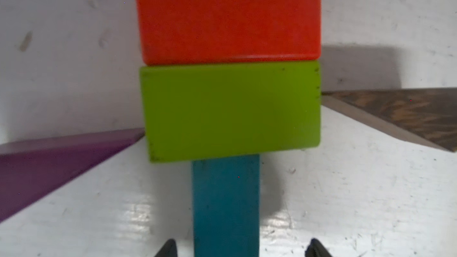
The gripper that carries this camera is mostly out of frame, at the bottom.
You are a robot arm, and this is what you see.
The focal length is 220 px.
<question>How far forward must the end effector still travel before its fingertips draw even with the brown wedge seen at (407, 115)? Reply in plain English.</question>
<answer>About 1.5 centimeters along the axis.</answer>
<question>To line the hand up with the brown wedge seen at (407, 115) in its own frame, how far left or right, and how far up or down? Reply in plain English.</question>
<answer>You'd move 6.5 centimeters right and 5.3 centimeters up.</answer>
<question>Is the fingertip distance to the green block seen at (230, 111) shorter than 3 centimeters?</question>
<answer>No</answer>
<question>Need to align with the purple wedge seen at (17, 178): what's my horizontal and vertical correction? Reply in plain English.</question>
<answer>I'd say 6.7 centimeters left and 4.6 centimeters up.</answer>
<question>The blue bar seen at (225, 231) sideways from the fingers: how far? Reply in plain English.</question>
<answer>It comes to 0.7 centimeters left.</answer>
